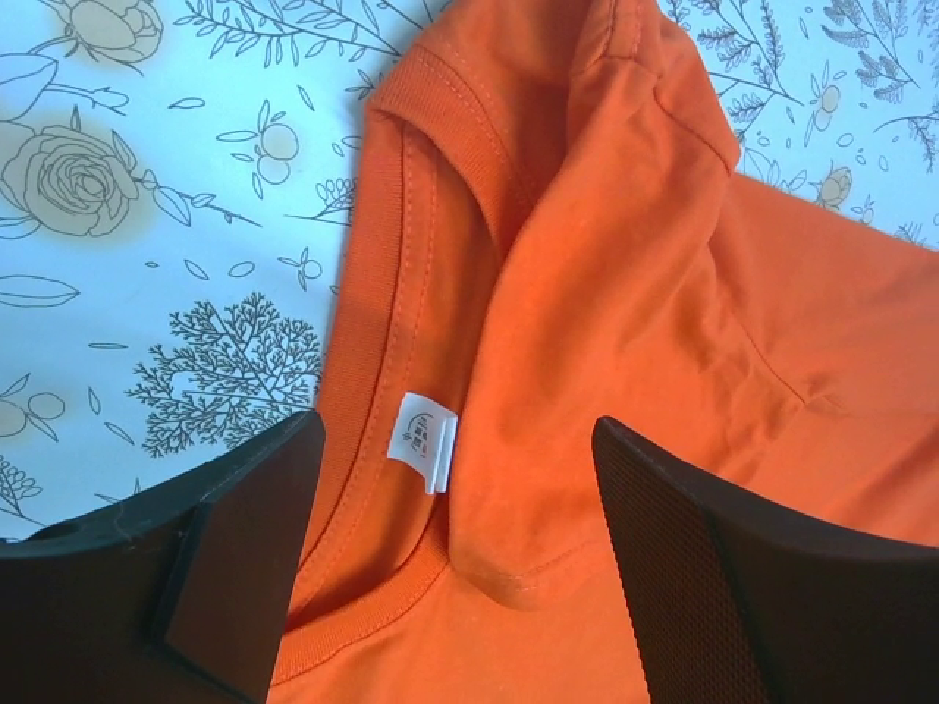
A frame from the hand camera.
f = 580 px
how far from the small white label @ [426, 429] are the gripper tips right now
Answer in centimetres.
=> About 4.8 cm.
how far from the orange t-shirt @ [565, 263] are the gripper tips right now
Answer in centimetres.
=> About 7.1 cm.
